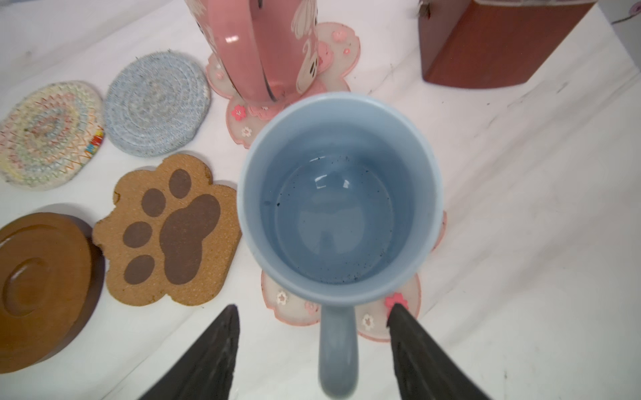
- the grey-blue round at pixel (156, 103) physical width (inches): 4.1
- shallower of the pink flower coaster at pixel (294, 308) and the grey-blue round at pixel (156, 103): pink flower coaster
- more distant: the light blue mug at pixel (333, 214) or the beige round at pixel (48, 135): beige round
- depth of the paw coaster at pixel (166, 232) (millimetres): 183
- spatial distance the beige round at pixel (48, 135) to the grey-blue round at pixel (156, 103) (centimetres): 10.5
